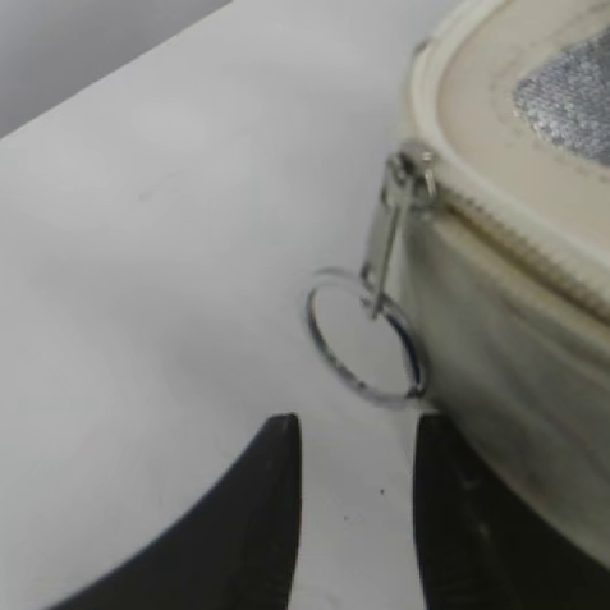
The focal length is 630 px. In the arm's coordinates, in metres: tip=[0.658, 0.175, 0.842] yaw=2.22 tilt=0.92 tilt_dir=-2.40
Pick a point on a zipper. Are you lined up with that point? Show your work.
Zipper: at (549, 269)
Where the gripper would land if lowered vertically: (385, 551)
Offset right in the image: about 0.029 m
Offset up in the image: about 0.014 m
Image right, in the arm's axes = (cos(yaw), sin(yaw)) = (cos(2.22), sin(2.22)) = (-0.605, 0.797)
Image up, in the arm's axes = (-sin(yaw), cos(yaw)) = (-0.797, -0.605)
Move = offset right * image right + offset up * image up = 0.029 * (-0.605, 0.797) + 0.014 * (-0.797, -0.605) = (-0.029, 0.015) m
Target = tip + move = (0.658, 0.175) + (-0.029, 0.015) = (0.629, 0.190) m
Distance to move = sqrt((-0.029)^2 + 0.015^2) = 0.033 m
Lined up (within 0.02 m)? 0.033 >= 0.02, so no
